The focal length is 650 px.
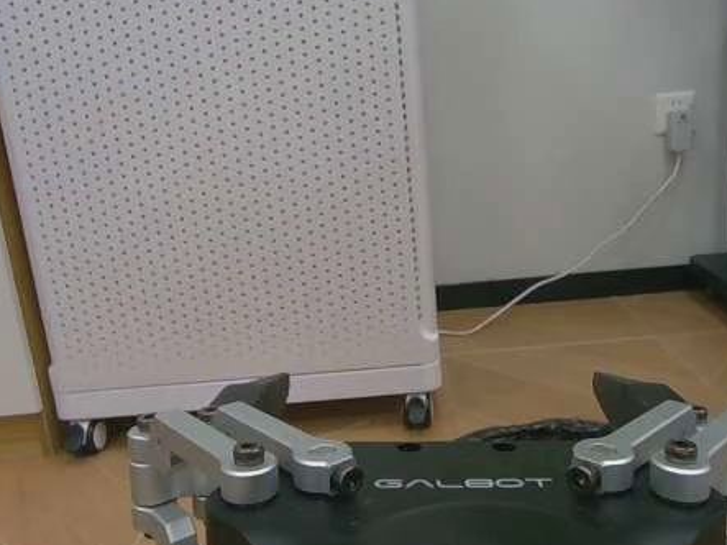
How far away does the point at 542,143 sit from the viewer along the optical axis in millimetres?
1309

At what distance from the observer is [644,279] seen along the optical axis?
1378 mm

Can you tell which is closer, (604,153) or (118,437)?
(118,437)

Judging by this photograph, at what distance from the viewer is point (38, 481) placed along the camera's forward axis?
36.18 inches

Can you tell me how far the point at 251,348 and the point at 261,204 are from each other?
0.207m

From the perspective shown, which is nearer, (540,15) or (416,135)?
(416,135)

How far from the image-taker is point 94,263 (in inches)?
35.42

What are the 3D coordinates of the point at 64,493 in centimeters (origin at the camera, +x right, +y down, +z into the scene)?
(-39.0, 28.8, 88.7)

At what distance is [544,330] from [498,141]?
39.6 centimetres

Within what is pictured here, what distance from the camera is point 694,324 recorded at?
1206 millimetres

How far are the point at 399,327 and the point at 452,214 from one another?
0.511 m

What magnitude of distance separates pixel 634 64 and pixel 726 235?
0.429m

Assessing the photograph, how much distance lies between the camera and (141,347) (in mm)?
931

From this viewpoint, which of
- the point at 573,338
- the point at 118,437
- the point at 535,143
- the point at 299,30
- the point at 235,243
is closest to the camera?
the point at 299,30

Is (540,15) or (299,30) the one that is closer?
(299,30)

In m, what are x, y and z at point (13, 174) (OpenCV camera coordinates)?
(-0.457, -0.129, 0.869)

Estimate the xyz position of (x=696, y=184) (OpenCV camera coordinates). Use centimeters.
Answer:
(71.2, -18.7, 132.1)

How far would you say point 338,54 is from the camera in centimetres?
80.9

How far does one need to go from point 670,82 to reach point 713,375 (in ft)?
2.014

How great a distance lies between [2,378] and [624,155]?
1.180m

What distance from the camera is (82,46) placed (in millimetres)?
818

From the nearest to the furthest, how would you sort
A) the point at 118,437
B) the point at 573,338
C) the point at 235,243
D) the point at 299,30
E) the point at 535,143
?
the point at 299,30
the point at 235,243
the point at 118,437
the point at 573,338
the point at 535,143

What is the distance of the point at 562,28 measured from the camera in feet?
4.074
